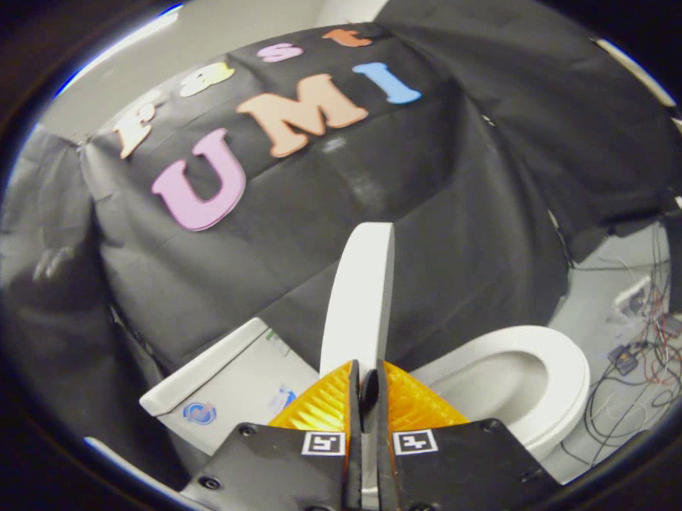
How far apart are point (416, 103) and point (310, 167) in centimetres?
47.9

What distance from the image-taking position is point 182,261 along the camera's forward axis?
2.021 ft

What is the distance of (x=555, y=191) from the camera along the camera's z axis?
0.728 m

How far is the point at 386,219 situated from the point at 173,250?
2.050 feet

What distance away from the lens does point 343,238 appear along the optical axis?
0.658m

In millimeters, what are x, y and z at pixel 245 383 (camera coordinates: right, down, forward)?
(-143, 206, 297)

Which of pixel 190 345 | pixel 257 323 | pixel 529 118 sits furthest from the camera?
pixel 529 118

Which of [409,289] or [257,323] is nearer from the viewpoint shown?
[257,323]

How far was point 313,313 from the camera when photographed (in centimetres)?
63.2

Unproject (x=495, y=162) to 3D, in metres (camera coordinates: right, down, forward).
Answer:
(0.546, -0.400, 0.727)

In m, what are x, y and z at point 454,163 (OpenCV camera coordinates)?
(0.360, -0.353, 0.711)

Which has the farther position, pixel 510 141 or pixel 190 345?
pixel 510 141

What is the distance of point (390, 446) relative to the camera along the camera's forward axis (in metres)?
0.055

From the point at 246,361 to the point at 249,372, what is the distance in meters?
0.022

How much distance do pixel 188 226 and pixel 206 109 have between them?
47.1 cm

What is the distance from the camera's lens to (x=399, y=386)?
0.336ft

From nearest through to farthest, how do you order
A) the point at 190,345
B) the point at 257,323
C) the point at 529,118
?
the point at 257,323 < the point at 190,345 < the point at 529,118

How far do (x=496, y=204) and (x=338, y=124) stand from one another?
59.0cm

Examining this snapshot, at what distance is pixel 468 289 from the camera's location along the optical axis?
675mm

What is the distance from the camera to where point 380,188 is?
2.206 ft

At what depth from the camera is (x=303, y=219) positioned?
651mm

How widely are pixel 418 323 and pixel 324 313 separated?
0.262m
